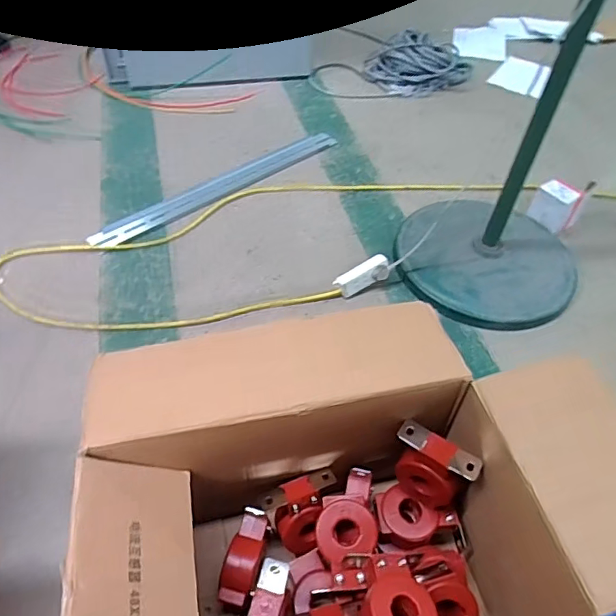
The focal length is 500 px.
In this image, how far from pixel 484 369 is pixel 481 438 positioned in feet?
1.124

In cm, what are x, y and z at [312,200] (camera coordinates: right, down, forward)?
(1.1, -27.7, 129.8)

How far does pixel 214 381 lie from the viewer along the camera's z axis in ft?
2.176

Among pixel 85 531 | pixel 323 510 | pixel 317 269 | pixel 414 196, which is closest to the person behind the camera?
pixel 85 531

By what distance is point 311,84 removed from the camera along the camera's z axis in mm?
1689

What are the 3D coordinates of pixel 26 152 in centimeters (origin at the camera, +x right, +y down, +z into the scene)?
(-76.5, -42.2, 137.1)

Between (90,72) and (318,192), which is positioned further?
(90,72)

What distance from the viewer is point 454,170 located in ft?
4.546

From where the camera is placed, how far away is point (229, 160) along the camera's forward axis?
4.766 ft

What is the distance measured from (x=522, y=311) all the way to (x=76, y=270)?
944mm

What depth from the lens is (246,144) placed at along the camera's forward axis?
1.481 m

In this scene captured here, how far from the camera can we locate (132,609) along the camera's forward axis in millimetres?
492

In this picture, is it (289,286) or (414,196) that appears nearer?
(289,286)

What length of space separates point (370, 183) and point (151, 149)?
619 millimetres

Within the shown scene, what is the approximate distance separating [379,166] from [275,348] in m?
0.868

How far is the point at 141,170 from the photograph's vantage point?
1.342 m

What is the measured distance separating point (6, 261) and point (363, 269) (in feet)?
2.463

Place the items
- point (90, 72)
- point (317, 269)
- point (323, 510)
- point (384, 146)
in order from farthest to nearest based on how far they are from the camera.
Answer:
1. point (90, 72)
2. point (384, 146)
3. point (317, 269)
4. point (323, 510)

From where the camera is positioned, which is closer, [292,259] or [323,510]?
[323,510]

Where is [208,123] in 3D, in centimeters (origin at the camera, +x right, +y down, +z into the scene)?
(-29.7, -55.0, 150.7)

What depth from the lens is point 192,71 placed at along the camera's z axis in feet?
5.350

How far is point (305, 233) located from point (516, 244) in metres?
0.492

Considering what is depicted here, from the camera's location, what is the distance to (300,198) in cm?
129.8
